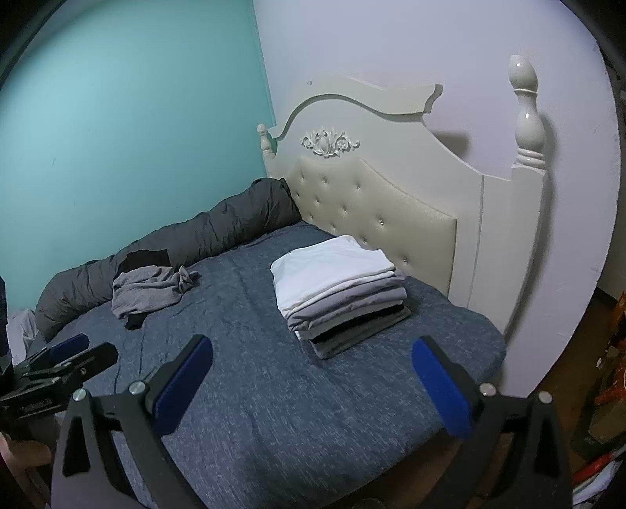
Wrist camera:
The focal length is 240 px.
What is the distance between the camera and the rolled dark grey duvet located at column 188, row 239? Give it in millimetres. Number only. Answer: 1067
Could you work out the distance between the crumpled grey garment located at column 149, row 290 and the rolled dark grey duvet located at column 188, row 239? Give it in millimetres. Number only. Answer: 346
The blue bed located at column 254, row 372 is how far from the cream tufted headboard located at column 384, row 212? Give it in millimetres. Number only. Answer: 564
Depth comparison between the cream tufted headboard located at column 384, row 212 and the blue bed located at column 254, row 372: which is farther? Answer: cream tufted headboard
From the point at column 283, row 73, how far is the point at column 317, row 127? Give it in millimetres. Number only. Answer: 594
